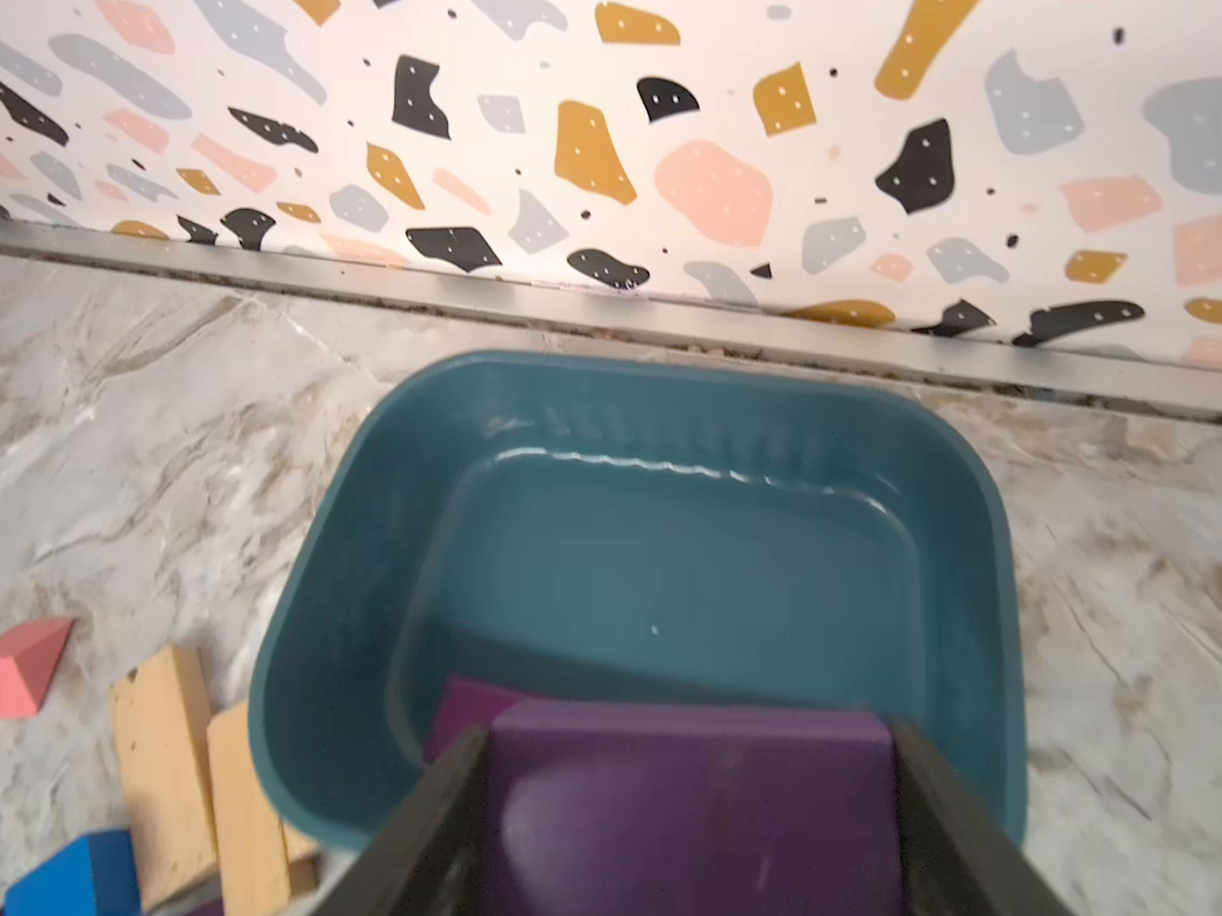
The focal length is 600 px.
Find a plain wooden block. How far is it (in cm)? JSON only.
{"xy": [157, 697], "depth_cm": 25.5}
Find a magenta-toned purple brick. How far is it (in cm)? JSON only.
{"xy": [472, 701], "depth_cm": 23.7}
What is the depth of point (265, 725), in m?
0.197
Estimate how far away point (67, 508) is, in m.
0.318
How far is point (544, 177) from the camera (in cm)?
30.6
